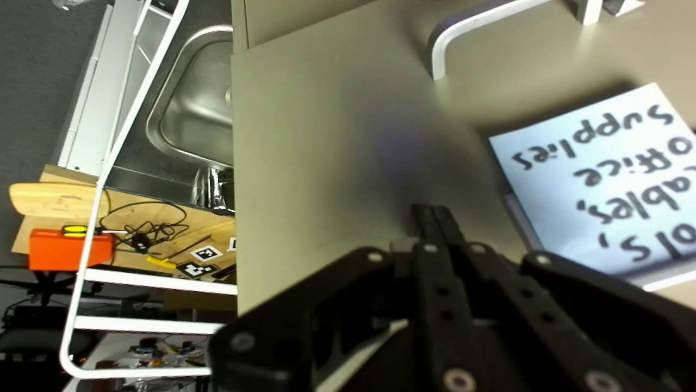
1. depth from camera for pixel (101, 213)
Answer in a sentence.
It's 95.1 centimetres away.
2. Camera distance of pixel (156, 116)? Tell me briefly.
Looks like 78.8 centimetres.
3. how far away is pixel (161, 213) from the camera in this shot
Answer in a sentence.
It's roughly 99.1 centimetres from the lens.
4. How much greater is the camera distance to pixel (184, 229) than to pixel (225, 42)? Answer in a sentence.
Pixel (184, 229) is farther by 33.8 centimetres.
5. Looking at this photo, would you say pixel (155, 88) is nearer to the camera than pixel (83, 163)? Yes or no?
Yes
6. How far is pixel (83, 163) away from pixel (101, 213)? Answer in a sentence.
That's roughly 12.3 centimetres.
